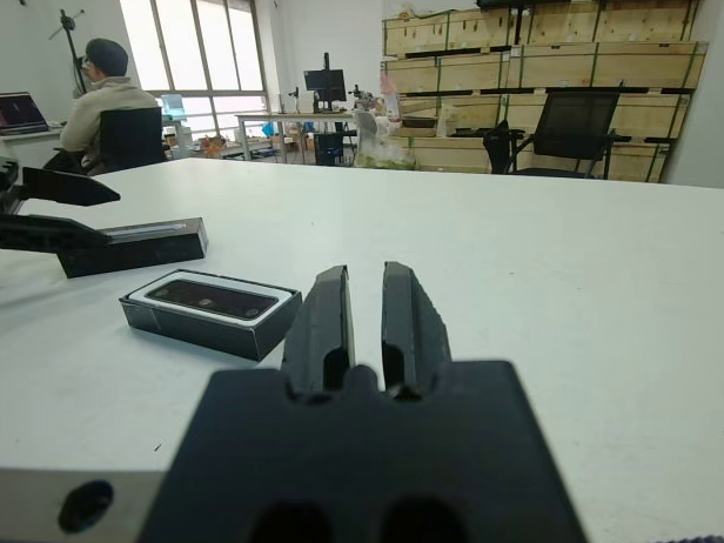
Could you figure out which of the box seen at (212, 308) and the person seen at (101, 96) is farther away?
person
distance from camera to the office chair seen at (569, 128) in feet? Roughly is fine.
7
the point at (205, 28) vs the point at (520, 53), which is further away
point at (205, 28)
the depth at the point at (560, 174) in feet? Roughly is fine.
7
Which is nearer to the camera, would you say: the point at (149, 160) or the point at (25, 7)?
point at (149, 160)
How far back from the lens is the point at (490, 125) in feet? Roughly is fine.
8
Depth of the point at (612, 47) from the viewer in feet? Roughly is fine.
7
